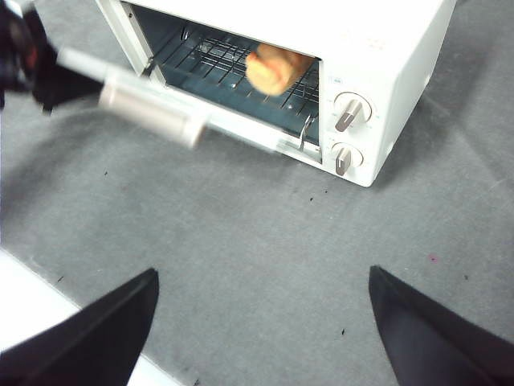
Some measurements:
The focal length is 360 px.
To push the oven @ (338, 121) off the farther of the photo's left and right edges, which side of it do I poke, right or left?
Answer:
Right.
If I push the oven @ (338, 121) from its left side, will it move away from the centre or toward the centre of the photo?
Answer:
Away from the centre.
